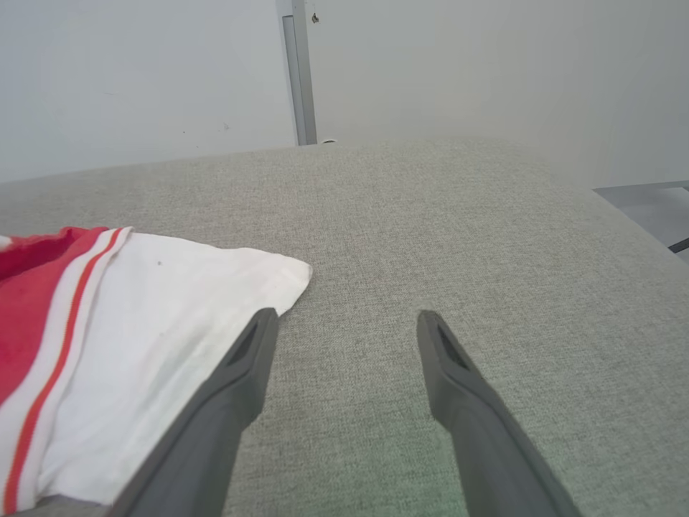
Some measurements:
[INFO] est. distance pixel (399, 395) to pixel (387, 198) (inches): 6
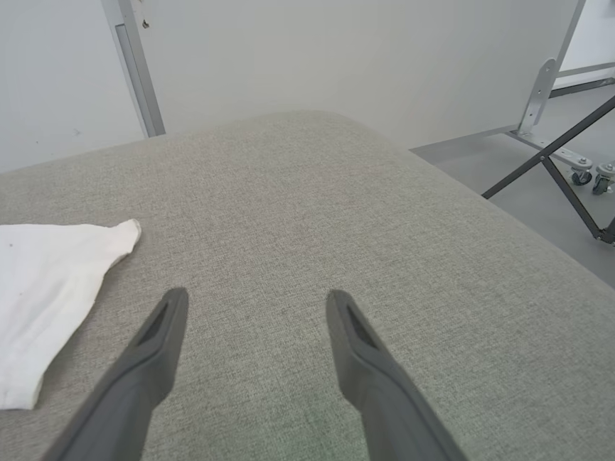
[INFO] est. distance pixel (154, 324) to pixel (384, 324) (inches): 5
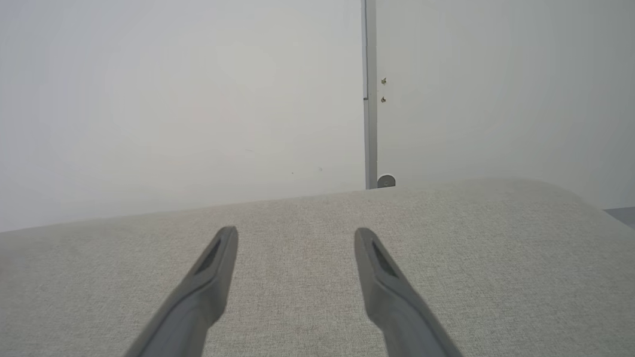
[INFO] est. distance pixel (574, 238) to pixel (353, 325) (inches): 10
